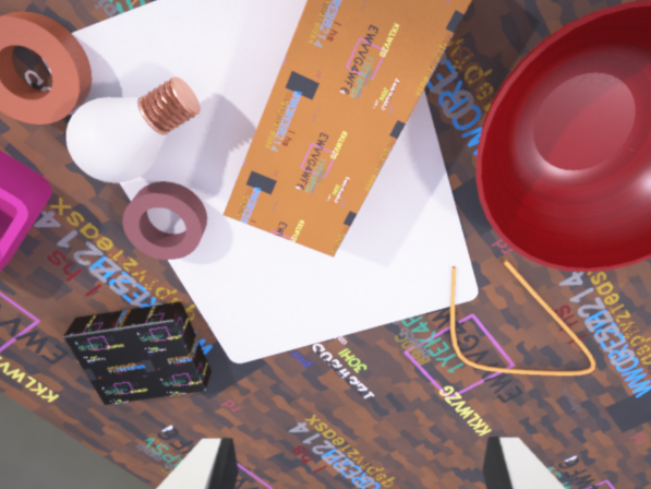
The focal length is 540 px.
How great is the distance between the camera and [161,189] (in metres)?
0.375

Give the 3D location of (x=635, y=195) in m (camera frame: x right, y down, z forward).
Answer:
(0.216, -0.034, 0.360)

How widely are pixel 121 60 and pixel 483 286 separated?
0.306 meters

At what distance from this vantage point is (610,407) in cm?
49.9

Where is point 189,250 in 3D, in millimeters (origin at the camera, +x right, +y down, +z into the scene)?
(-97, 4, 393)

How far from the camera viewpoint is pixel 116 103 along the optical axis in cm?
32.6

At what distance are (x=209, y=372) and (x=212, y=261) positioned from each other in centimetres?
11.5

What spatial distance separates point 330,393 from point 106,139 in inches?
11.65

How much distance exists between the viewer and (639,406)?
497mm

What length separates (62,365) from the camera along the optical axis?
19.04 inches

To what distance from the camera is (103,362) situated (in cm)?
44.7

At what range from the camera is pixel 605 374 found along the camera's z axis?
476 mm

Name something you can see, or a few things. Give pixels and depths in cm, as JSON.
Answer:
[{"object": "box", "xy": [342, 104], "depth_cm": 31.0}, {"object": "bulb", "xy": [128, 130], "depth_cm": 32.1}, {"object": "bowl", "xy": [622, 134], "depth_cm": 35.4}]

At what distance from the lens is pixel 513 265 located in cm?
41.7

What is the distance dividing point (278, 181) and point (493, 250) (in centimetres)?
18.1
